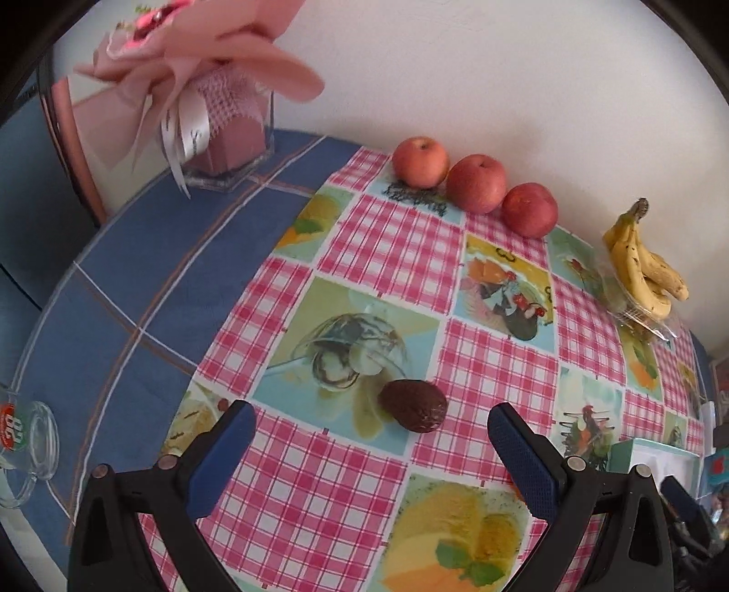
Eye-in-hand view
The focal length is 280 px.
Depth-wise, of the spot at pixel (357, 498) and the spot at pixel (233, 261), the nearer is the spot at pixel (357, 498).
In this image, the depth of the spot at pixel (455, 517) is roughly 0.156 meters.
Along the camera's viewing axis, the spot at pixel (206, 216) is 0.261 meters out.
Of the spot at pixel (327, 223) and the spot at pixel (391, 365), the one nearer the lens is the spot at pixel (391, 365).
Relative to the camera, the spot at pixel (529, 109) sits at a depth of 0.244 meters.
